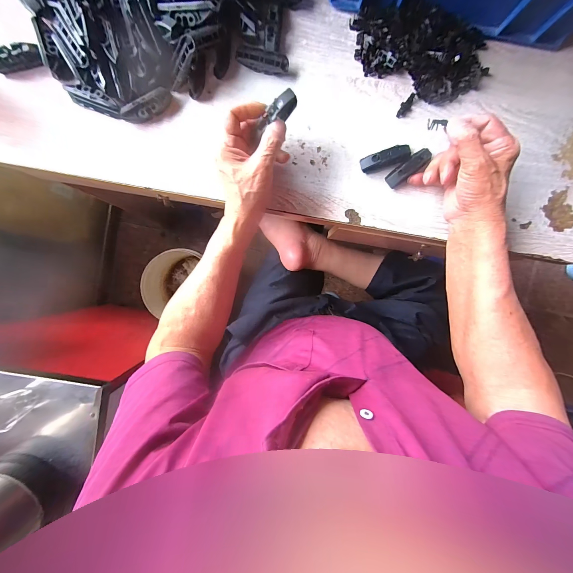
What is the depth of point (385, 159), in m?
0.348
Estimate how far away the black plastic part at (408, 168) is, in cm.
35.7
